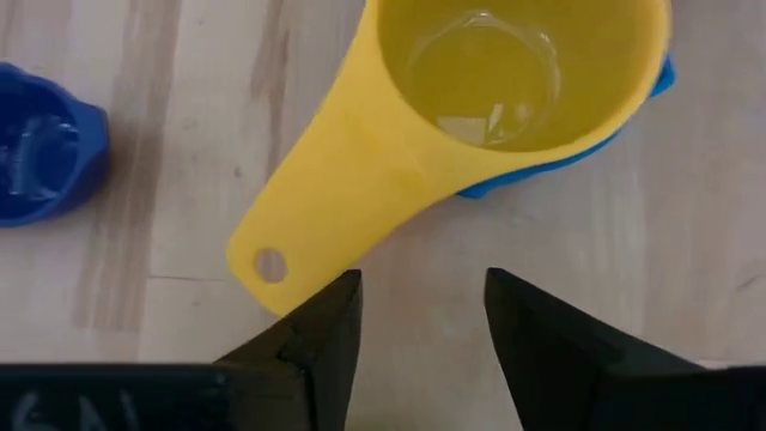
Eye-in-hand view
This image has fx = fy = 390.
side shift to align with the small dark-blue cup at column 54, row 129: Left 13.6 centimetres.
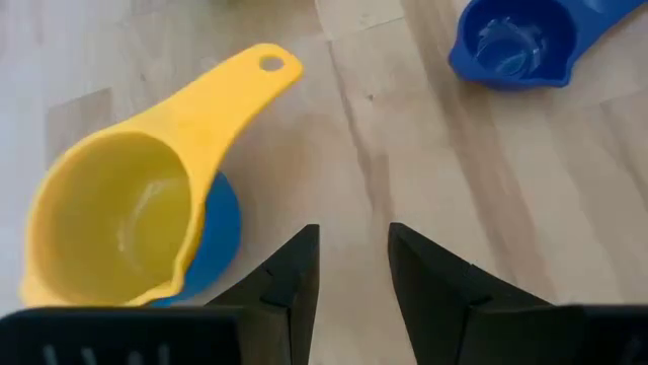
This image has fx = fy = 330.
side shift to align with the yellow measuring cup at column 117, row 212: Left 11.3 centimetres.
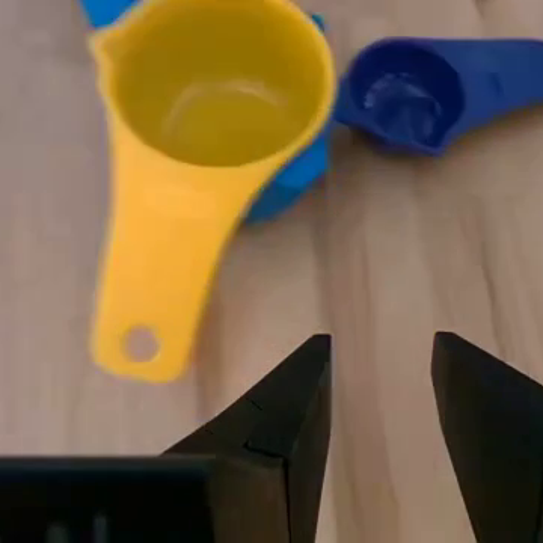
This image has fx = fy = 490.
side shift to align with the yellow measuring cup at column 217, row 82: Left 5.8 centimetres.
